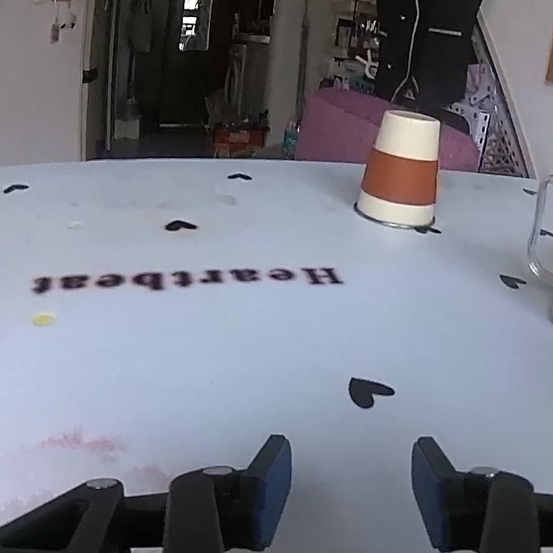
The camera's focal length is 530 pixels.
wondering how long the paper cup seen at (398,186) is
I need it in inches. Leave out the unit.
4.3
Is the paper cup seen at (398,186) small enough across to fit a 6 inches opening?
Yes.
